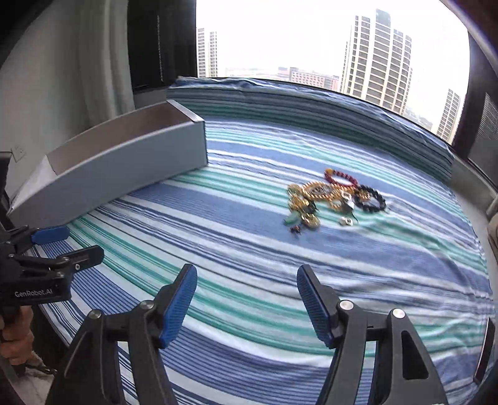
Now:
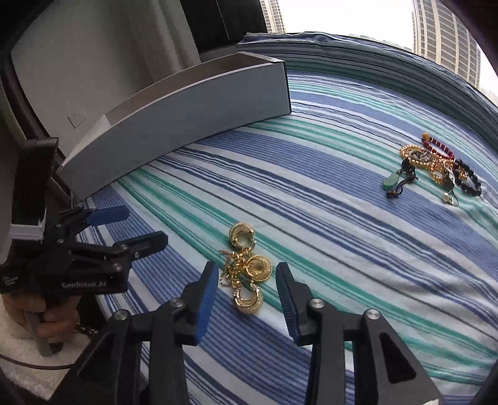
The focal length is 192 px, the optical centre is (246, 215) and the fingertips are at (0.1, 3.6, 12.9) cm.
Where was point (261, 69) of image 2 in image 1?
[185, 128]
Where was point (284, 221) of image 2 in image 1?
[202, 259]
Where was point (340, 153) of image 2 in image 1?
[247, 199]
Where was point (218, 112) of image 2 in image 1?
[147, 168]
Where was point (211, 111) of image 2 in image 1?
[142, 167]
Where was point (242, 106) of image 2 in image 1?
[167, 162]
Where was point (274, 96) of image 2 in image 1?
[193, 152]
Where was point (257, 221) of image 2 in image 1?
[182, 262]
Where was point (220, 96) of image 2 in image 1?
[150, 154]
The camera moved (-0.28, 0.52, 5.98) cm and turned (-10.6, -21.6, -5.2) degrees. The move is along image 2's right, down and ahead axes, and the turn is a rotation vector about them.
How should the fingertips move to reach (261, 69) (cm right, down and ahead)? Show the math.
In image 1: (185, 128)
Lens distortion: too large to triangulate
Depth by eye ≈ 22.0 cm
Right of the camera ≈ 2.3 cm
Down from the camera ≈ -21.3 cm
Offset = (right, down, depth) - fingertips = (2.3, -21.3, 22.0) - (0.1, 3.6, 12.9) = (2.2, -24.9, 9.1) cm
If I closed now, would that point be between the fingertips? no
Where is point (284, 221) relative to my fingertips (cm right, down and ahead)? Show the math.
In image 1: (202, 259)
Lens distortion: too large to triangulate
Depth by eye ≈ 17.6 cm
Right of the camera = (x - centre x) * depth / focal length = (284 - 246) * 17.6 / 192 = 3.5 cm
Down from the camera = (y - centre y) * depth / focal length = (221 - 215) * 17.6 / 192 = 0.6 cm
Offset = (right, down, depth) - fingertips = (3.5, 0.6, 17.6) - (0.1, 3.6, 12.9) = (3.4, -3.0, 4.7) cm
If I closed now, would that point be between the fingertips? no
